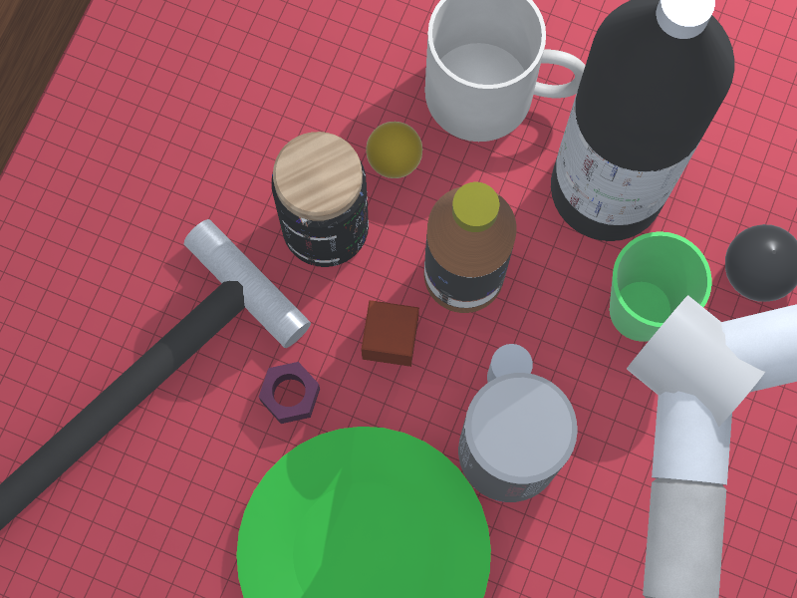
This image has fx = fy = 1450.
> Let me know whether the block at (390, 333) is farther from the camera than 70 in.
no
> Would the mug at (489, 58) be farther from the viewpoint than the jar at (321, 198)?
yes
> Tell me how far into the scene the ball at (762, 263) sits, measured from the camera. Use inches. A rough figure will do.
Somewhere near 41 in.
> Tell me the distance from the viewpoint to the surface at (105, 466). Use inches. A rough figure will do.
About 41 in from the camera.
> How far into the scene is the surface at (743, 456), counting from the camera? Use inches. A rough figure will do.
It's 41 in away.
